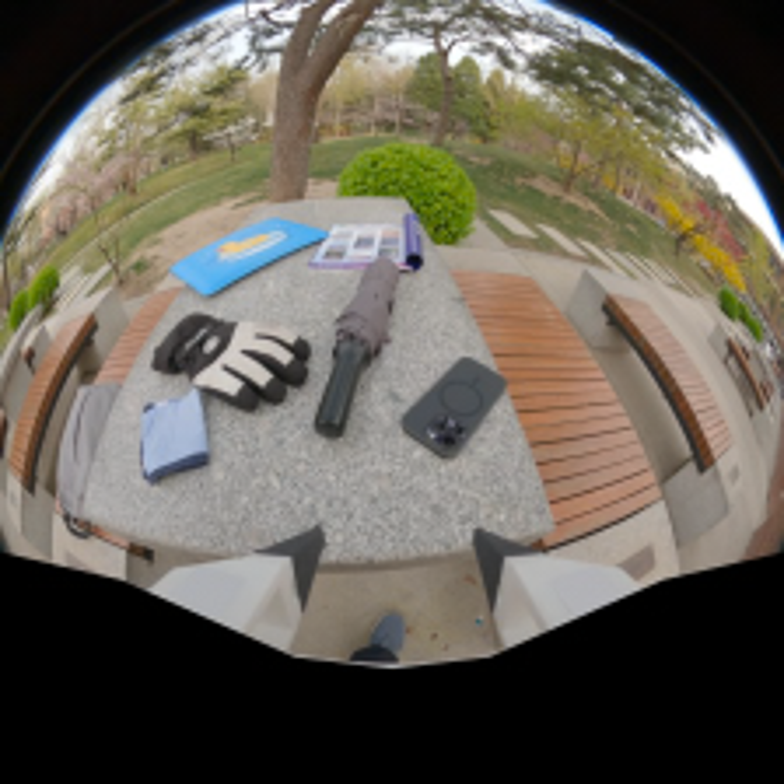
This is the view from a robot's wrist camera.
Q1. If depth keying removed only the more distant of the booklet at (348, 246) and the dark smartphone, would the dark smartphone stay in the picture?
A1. yes

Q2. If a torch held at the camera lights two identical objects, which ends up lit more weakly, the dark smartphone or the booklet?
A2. the booklet

